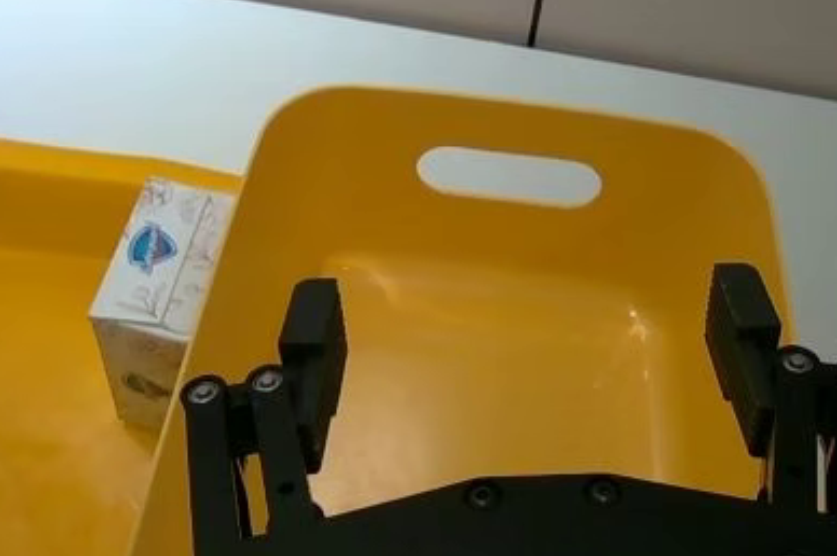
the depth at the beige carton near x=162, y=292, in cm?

That's 28.7 centimeters.

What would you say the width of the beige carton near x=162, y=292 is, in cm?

Roughly 3.4 centimeters.

